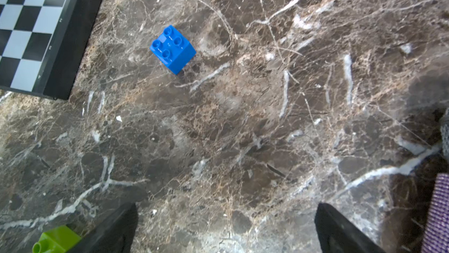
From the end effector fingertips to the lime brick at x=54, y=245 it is 18 centimeters.
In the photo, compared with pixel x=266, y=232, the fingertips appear higher.
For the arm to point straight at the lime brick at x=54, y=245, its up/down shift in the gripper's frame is 9 centimeters down.
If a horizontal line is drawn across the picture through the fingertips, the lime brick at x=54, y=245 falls below it.
